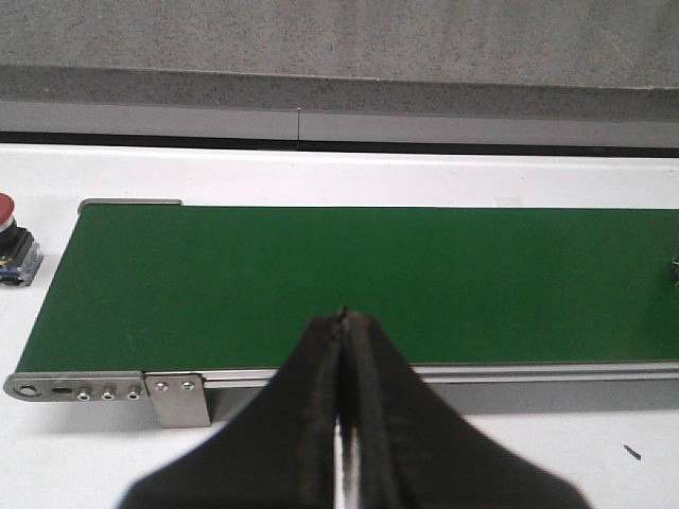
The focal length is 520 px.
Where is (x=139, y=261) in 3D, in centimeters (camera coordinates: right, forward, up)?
(-14.4, 37.6, -2.2)

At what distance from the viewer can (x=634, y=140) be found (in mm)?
622

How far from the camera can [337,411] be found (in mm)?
93

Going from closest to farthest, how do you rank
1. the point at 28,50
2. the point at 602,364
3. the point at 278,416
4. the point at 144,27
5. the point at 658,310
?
the point at 278,416 → the point at 602,364 → the point at 658,310 → the point at 28,50 → the point at 144,27

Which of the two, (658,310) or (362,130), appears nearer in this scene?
(658,310)

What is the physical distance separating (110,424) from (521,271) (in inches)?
12.32

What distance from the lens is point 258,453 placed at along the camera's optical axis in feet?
0.213

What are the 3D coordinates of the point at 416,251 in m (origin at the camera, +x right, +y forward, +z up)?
(0.059, 0.401, -0.016)

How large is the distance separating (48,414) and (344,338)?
0.343m

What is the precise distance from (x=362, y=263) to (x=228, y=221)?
112 mm

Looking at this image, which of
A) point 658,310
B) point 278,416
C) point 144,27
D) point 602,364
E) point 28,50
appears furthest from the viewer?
point 144,27

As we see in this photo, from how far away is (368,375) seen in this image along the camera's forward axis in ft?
0.282

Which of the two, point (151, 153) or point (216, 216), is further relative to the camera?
point (151, 153)

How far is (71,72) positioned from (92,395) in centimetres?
33.4

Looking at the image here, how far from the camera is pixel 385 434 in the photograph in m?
0.069

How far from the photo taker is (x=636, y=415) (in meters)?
0.393

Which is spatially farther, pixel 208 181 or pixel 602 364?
pixel 208 181

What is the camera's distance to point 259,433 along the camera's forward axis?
0.070 m

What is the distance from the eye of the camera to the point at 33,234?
47.5 centimetres

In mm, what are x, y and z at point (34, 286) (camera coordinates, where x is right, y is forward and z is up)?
(-254, 436, -46)

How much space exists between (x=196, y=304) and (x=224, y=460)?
30.3cm

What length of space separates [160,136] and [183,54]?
0.315 ft

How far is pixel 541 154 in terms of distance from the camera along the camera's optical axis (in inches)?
24.93
